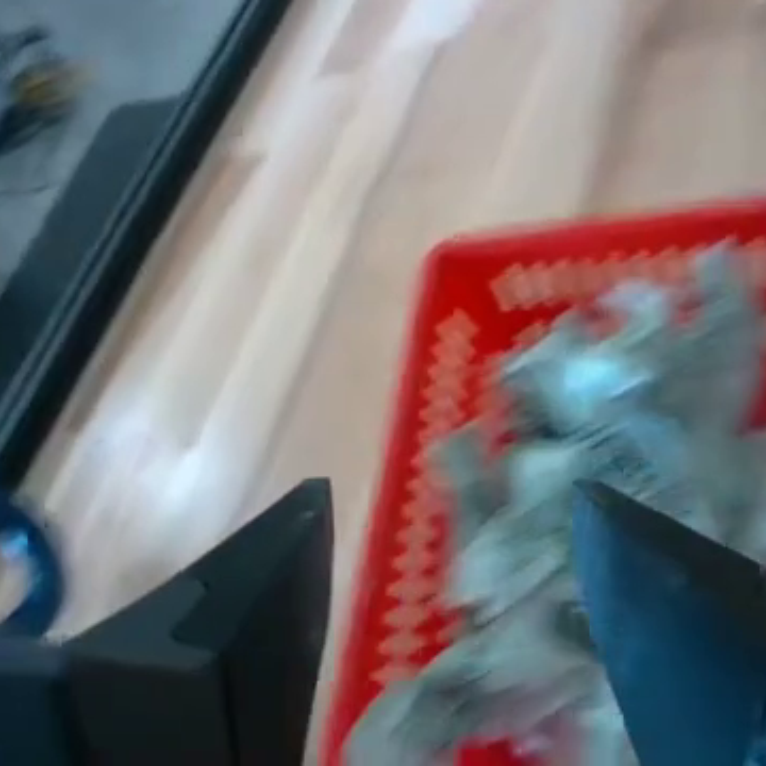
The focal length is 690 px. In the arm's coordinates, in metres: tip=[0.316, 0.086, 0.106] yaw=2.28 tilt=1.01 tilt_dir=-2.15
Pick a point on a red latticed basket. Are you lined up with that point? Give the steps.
Red latticed basket: at (505, 279)
Going straight down, the gripper lands at: (543, 610)
Gap right in the image ~ 0.002 m
Gap up in the image ~ 0.094 m
Image right, in the arm's axes = (cos(yaw), sin(yaw)) = (cos(2.28), sin(2.28)) = (-0.651, 0.759)
Image up, in the arm's axes = (-sin(yaw), cos(yaw)) = (-0.759, -0.651)
Move = gap right * image right + gap up * image up = 0.002 * (-0.651, 0.759) + 0.094 * (-0.759, -0.651) = (-0.073, -0.060) m
New position = tip + move = (0.316, 0.086) + (-0.073, -0.060) = (0.243, 0.026) m
Length of the move = sqrt((-0.073)**2 + (-0.060)**2) = 0.094 m
Lined up (within 0.02 m)? 0.094 >= 0.02, so no
